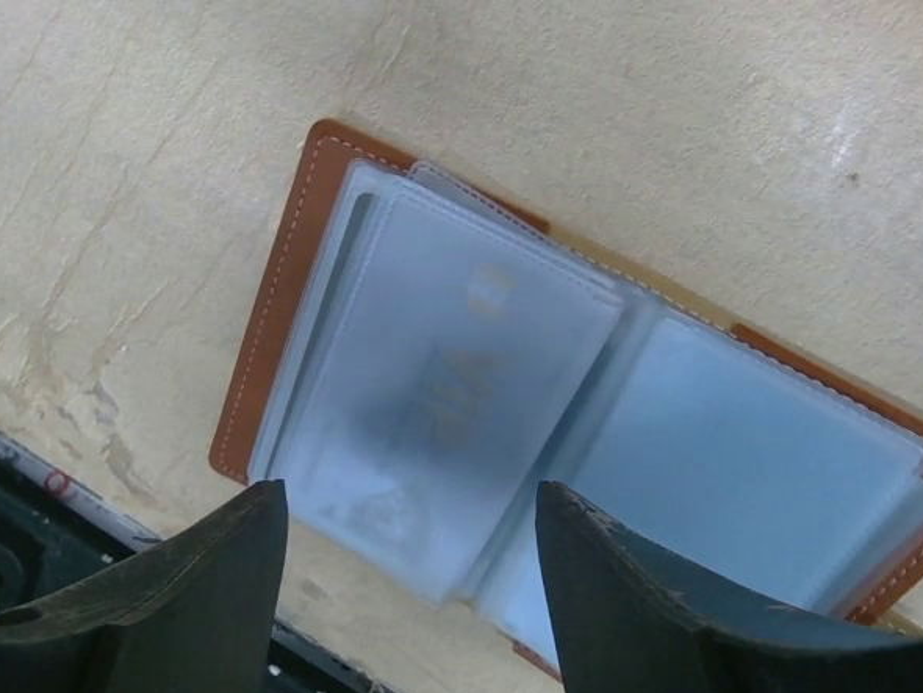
gripper tip distance to the card holder located at column 743, row 452:
2.8 inches
